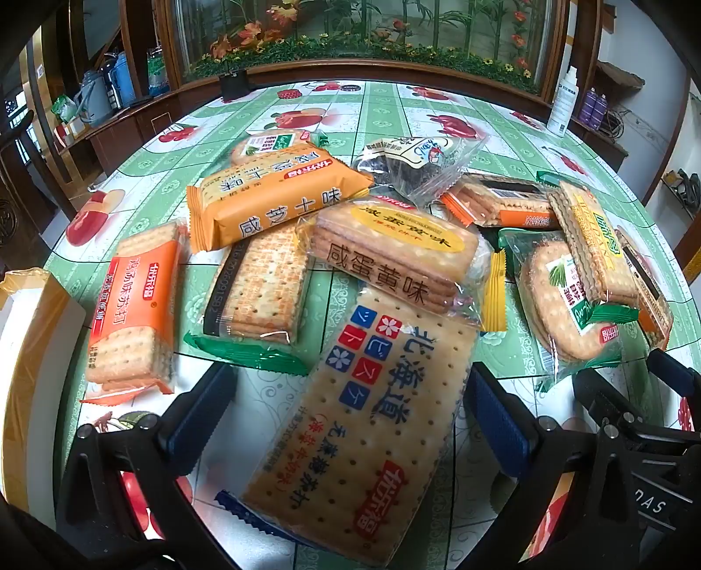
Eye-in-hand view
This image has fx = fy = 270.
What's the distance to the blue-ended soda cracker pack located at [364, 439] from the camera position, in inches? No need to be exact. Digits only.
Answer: 3
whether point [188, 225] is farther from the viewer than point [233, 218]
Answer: yes
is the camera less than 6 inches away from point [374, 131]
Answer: no
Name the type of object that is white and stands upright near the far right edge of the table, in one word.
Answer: Bottle
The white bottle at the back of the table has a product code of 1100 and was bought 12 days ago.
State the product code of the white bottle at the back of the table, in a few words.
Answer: Product code 1100
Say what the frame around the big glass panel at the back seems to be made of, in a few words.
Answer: Dark brown wood
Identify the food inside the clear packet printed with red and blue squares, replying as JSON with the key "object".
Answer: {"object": "crackers"}
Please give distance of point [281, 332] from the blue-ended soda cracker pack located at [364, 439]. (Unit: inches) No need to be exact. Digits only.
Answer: 2
